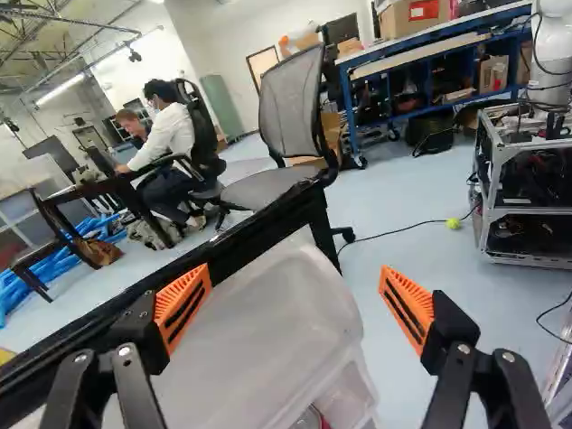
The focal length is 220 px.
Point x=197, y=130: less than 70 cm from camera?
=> nope
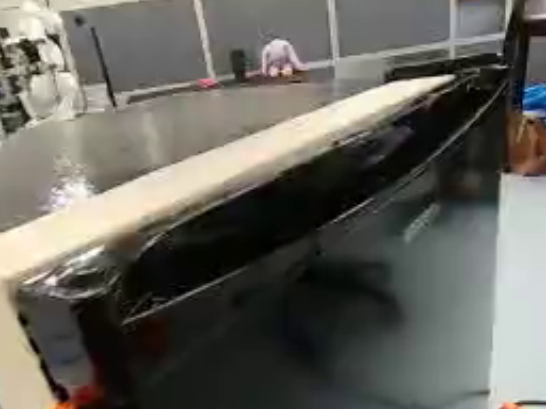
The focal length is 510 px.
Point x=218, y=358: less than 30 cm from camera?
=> yep
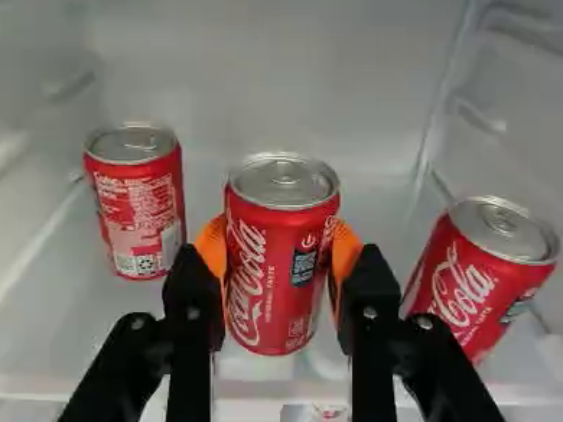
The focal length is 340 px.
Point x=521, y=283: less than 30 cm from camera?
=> yep
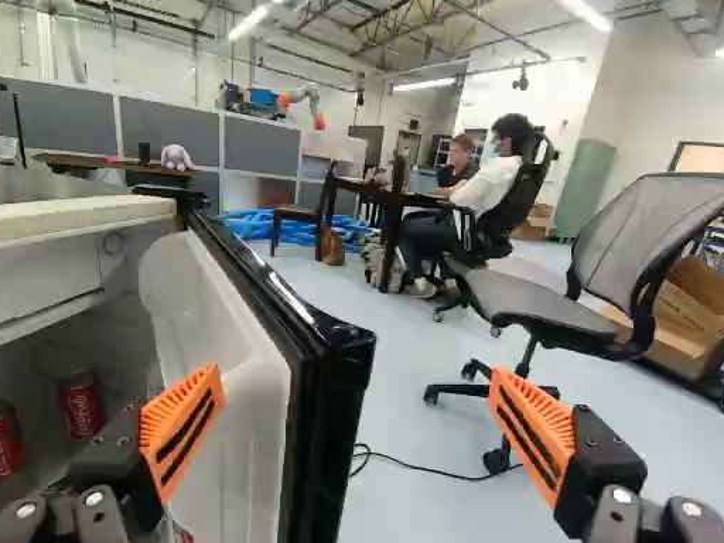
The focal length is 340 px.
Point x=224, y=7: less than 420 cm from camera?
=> nope
